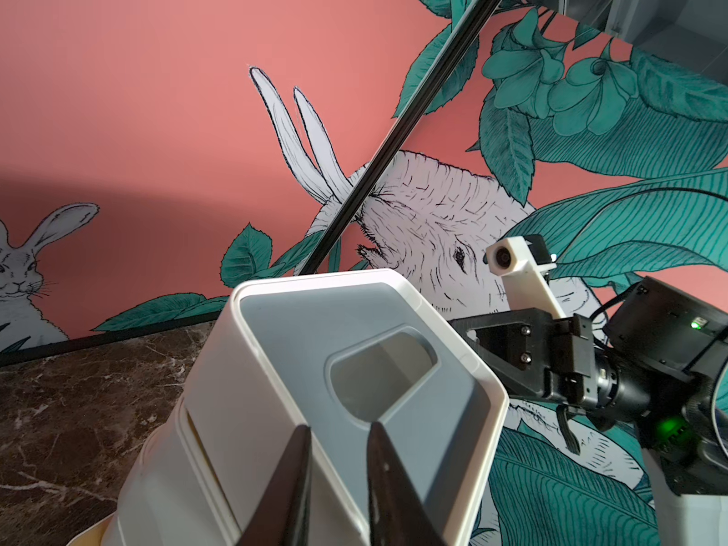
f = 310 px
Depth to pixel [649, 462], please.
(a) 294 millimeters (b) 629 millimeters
a
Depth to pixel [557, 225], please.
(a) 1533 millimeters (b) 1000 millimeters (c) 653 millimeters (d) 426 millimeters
c
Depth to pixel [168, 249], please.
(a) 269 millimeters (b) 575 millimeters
b
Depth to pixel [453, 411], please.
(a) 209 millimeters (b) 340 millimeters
a
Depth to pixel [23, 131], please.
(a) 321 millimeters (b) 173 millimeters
a
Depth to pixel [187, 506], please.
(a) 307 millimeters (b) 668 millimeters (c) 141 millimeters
c
